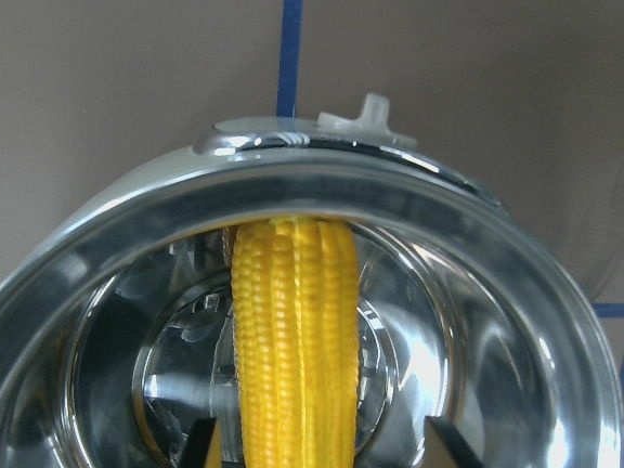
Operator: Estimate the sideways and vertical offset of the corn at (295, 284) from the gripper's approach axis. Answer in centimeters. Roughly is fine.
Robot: 1 to the left; 4 up
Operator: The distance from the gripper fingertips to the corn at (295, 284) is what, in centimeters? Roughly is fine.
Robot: 6
